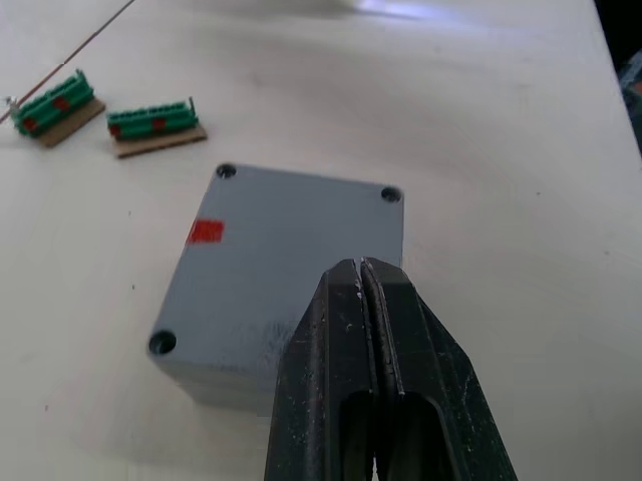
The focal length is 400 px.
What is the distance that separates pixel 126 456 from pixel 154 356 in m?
0.065

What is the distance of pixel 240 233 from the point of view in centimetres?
13.3

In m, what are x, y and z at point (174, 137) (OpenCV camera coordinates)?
(-0.086, -0.059, 0.230)

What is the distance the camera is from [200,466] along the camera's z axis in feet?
0.470

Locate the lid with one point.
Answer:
[292, 265]

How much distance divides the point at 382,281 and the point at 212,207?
0.082m

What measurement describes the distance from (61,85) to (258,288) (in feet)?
0.654

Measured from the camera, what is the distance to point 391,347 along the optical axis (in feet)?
0.207

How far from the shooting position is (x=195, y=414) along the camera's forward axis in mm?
153

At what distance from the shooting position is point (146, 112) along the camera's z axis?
0.736ft

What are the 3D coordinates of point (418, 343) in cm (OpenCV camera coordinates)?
(1.6, 1.7, 6.4)

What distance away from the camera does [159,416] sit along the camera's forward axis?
15.2cm

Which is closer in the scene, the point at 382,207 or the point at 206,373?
the point at 206,373

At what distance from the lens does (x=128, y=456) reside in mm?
144

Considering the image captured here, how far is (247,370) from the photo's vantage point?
4.25 inches

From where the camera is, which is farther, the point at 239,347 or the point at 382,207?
the point at 382,207

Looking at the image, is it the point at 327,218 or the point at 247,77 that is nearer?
the point at 327,218
